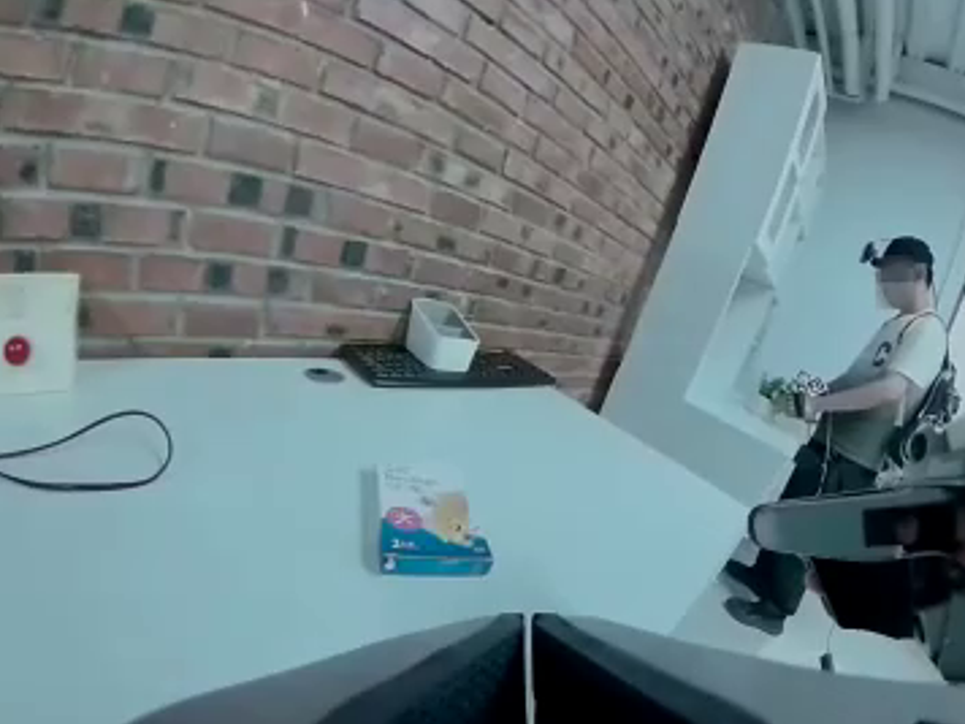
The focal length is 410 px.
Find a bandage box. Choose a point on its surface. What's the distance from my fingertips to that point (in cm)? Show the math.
Where the fingertips would meet: pixel (547, 601), depth ≈ 11.0 cm
Bandage box: pixel (424, 530), depth ≈ 31.5 cm
Ahead = object depth − fingertip depth = 31.5 − 11.0 = 20.5 cm
Right of the fingertips ≈ -8.4 cm
Down from the fingertips ≈ 4.0 cm
Straight-line distance = √(ahead² + right² + down²) = √(20.5² + (-8.4)² + 4.0²) = 22.5 cm
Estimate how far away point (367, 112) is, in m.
0.49
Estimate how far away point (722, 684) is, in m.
0.06
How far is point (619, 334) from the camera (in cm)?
136.4
